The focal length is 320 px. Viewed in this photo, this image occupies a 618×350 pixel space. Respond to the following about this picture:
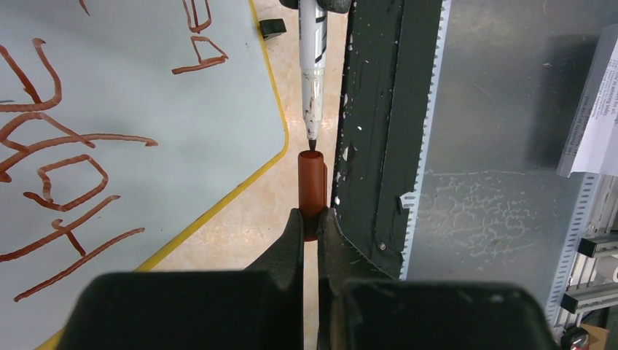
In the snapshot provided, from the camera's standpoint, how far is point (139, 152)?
0.591ft

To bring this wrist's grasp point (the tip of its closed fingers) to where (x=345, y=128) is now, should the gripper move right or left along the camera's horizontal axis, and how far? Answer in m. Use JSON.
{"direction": "right", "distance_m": 0.038}

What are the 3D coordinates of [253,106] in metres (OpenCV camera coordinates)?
(-0.055, -0.062, 0.286)

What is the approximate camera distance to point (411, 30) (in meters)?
0.38

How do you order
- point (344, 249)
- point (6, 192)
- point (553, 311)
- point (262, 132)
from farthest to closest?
point (553, 311) > point (262, 132) > point (6, 192) > point (344, 249)

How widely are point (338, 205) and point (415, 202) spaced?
0.12m

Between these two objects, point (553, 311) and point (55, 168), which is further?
point (553, 311)

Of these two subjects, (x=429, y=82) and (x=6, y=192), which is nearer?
(x=6, y=192)

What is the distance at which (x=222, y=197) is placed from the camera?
0.793 ft

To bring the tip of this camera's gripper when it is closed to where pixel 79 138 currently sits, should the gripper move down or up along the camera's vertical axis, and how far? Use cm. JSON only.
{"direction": "up", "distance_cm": 3.7}

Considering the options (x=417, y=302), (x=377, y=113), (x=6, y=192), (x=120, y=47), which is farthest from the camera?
(x=377, y=113)

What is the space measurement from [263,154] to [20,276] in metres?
0.19

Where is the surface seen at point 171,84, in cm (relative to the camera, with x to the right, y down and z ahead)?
(-9.3, -5.9, 20.4)

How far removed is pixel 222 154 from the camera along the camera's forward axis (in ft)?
0.80

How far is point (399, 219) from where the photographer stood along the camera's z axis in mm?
438

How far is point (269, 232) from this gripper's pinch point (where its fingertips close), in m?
0.25

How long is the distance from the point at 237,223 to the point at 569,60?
53.4 cm

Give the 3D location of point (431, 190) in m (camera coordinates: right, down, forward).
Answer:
(0.166, 0.022, 0.444)

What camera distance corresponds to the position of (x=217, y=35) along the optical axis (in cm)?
24.9

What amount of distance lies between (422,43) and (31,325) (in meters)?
0.42

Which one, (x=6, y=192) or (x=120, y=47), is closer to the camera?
(x=6, y=192)

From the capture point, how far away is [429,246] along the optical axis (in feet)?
1.54

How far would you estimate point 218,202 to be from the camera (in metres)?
0.24

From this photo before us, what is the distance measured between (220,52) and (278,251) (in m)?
0.21

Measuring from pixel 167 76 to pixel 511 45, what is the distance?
0.44 meters

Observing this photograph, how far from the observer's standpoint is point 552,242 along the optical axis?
1.845 feet

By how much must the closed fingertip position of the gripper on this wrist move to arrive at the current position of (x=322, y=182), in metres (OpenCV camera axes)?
(0.004, -0.016, -0.013)
